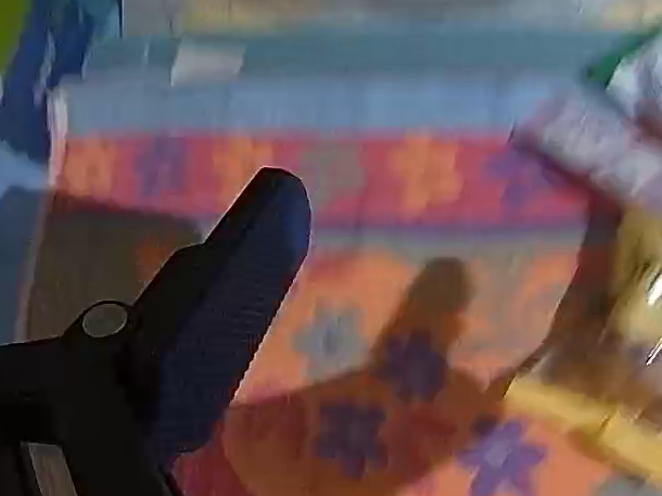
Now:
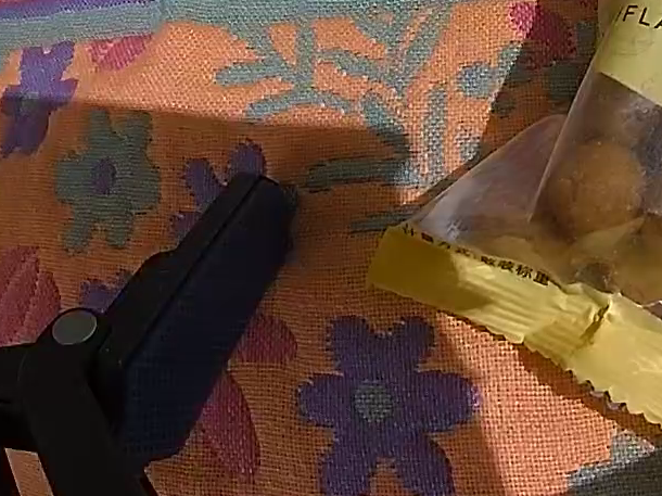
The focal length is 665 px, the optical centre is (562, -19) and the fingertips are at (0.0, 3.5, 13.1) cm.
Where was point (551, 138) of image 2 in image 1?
[591, 341]
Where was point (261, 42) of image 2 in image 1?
[424, 268]
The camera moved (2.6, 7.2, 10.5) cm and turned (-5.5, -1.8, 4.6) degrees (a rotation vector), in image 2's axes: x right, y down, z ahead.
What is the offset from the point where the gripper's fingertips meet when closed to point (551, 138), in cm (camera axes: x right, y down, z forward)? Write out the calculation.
Match in image 1: (591, 341)
Lens distortion: too large to triangulate
Depth by eye ≈ 9.6 cm
Right of the camera = (x - centre x) * depth / focal length = (551 - 562) * 9.6 / 665 = -0.2 cm
Down from the camera = (y - centre y) * depth / focal length = (138 - (-19)) * 9.6 / 665 = 2.3 cm
From the fingertips = (right, down, depth) - fingertips = (-0.2, 2.3, 9.6) - (0.0, 3.5, 13.1) = (-0.2, -1.2, -3.5) cm
Would closing now pinch that exact spot? no
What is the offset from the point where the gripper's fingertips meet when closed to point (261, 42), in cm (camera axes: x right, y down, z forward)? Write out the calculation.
Match in image 1: (424, 268)
Lens distortion: noticeable, but triangulation still works here
With the camera's turn undone = (424, 268) rotated by (5.5, 1.8, -4.6) degrees = (470, 203)
Disparity in x = 470 - 261 = 209 px
Pixels from centre = 470 - 562 = -92 px
Depth = (focal length * move right - pixels from centre * move ahead) / disparity = (665 * 2.6 - (-92) * 10.5) / 209 = (1729 - (-966)) / 209 = 2695 / 209 = 12.9 cm
Right of the camera ≈ -6.3 cm
Down from the camera ≈ 1.3 cm
From the fingertips = (right, down, depth) - fingertips = (-6.3, 1.3, 12.9) - (0.0, 3.5, 13.1) = (-6.3, -2.2, -0.2) cm
Would closing now pinch that exact spot? no
